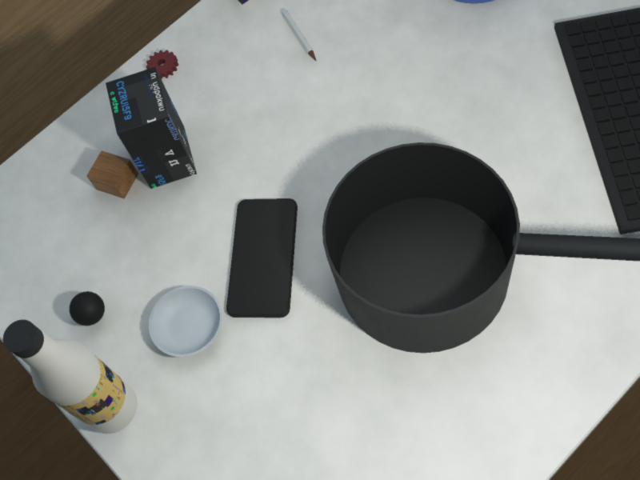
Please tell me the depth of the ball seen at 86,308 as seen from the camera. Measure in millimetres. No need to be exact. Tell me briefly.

Somewhere near 970 millimeters.

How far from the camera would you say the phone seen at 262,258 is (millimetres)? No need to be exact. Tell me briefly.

Roughly 1001 millimeters from the viewpoint.

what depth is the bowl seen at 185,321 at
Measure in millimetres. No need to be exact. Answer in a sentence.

Its depth is about 983 millimeters.

